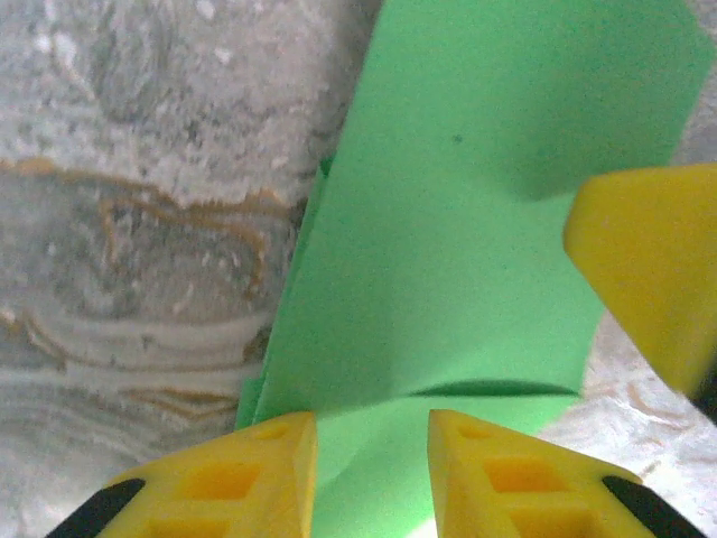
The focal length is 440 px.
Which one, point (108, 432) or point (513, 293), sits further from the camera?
point (513, 293)

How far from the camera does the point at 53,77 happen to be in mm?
64

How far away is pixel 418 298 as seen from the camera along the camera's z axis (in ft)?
0.33

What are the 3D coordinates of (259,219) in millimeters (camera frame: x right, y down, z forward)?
(-19, -9, 82)

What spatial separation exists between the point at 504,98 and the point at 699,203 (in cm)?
4.4

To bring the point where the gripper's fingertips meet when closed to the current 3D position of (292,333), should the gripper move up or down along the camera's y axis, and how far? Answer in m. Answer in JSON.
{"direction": "up", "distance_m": 0.022}

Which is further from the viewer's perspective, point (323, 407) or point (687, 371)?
point (323, 407)

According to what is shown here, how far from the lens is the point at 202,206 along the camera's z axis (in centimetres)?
7.7

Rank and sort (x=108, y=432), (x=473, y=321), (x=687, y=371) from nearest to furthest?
(x=687, y=371) → (x=108, y=432) → (x=473, y=321)

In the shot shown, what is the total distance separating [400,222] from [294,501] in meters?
0.06

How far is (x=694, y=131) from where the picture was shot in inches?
4.64

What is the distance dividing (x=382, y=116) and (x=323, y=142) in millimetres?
13

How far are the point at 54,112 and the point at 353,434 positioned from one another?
0.09 m

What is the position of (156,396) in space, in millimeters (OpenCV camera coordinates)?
(-40, 25, 85)

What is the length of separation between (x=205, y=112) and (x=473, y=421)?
2.85 inches

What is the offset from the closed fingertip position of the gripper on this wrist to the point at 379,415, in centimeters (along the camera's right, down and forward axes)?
(0.2, 0.0, 1.4)

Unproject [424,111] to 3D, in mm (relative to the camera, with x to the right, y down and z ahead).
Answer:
(12, -31, 87)

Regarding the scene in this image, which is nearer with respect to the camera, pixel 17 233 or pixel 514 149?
pixel 17 233

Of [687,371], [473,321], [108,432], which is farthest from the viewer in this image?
[473,321]

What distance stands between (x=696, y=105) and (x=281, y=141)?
0.363ft

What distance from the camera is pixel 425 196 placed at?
0.09 m

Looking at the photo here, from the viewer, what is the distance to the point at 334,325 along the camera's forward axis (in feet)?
0.31

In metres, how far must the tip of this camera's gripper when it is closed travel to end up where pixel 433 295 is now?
0.03

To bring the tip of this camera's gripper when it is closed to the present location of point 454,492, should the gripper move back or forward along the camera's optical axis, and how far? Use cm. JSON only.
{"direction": "back", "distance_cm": 2.6}

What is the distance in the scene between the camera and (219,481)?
0.07 metres

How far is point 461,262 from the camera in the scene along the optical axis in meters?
0.10

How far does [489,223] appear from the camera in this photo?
10.1 centimetres
